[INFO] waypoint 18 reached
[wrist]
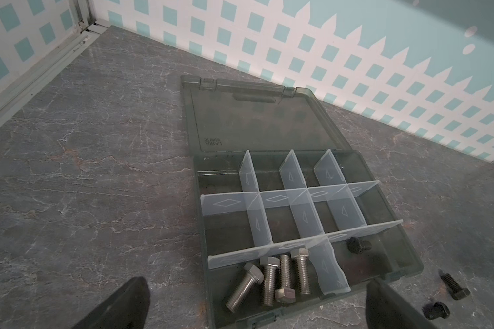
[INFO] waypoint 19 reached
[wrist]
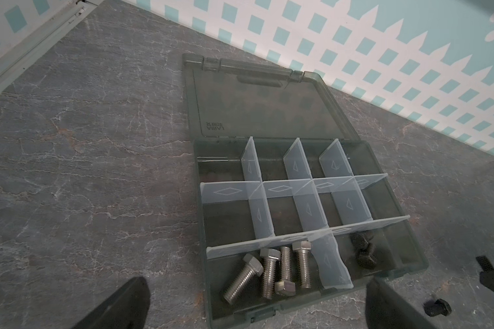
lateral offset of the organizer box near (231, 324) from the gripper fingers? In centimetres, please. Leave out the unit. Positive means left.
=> +2.0
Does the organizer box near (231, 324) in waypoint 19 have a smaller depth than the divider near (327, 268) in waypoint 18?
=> Yes
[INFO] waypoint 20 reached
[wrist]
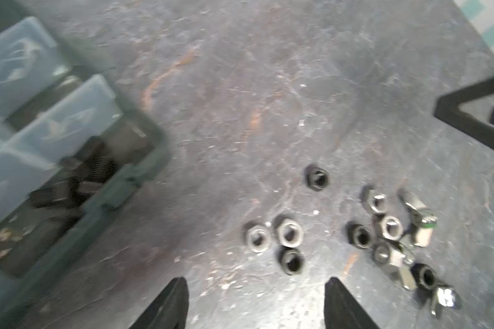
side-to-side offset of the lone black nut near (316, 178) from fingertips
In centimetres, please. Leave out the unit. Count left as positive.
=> -6.9
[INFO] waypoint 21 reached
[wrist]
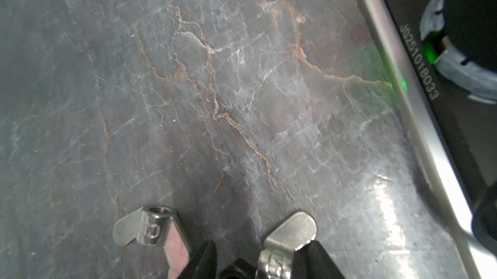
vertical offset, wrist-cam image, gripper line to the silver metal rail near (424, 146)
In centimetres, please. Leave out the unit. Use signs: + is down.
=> -4.4
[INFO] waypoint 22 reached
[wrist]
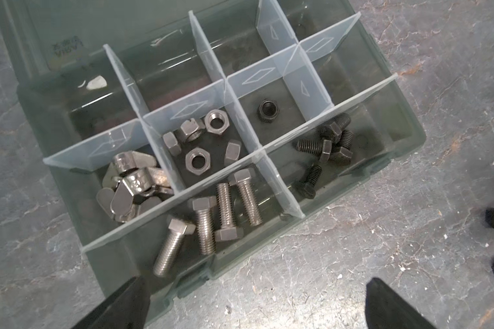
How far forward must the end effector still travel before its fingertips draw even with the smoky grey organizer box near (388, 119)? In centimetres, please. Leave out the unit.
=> 16.6
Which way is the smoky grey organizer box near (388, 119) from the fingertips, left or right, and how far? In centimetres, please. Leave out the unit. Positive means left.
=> -14.5
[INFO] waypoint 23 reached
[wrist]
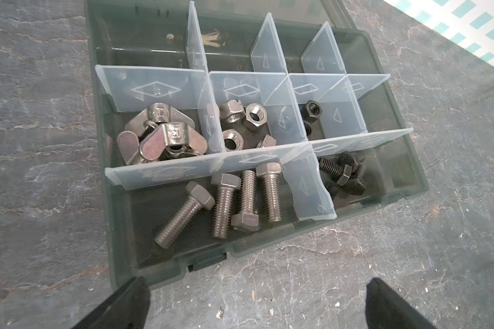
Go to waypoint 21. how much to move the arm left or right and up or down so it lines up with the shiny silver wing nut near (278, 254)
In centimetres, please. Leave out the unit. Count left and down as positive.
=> (-1.0, -0.2)
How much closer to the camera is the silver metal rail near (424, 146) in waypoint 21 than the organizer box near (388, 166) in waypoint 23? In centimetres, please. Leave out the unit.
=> 17.7
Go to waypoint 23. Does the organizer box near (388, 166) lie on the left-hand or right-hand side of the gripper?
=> right
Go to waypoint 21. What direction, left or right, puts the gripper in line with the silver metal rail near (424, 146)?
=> right
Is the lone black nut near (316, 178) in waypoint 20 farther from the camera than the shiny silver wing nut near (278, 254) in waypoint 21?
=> Yes
